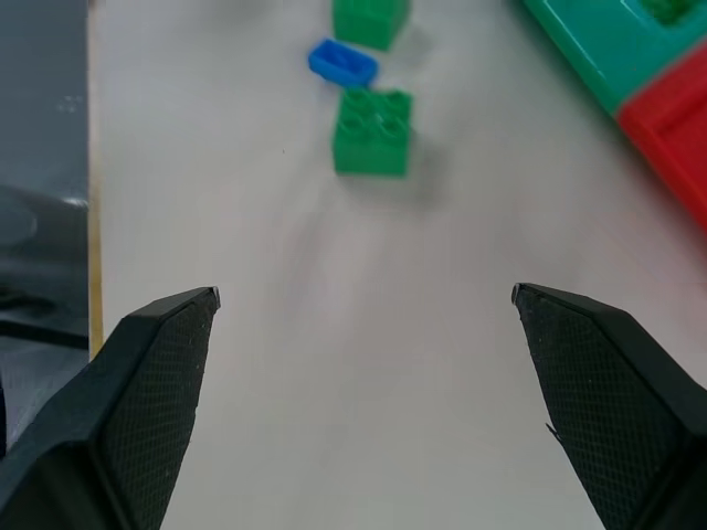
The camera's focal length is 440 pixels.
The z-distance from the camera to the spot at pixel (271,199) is 196 millimetres.
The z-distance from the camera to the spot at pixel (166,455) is 72 millimetres.
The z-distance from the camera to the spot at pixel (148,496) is 66 millimetres.
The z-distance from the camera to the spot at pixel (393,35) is 225 millimetres.
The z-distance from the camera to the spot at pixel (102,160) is 214 millimetres.
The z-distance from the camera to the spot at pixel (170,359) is 74 millimetres.
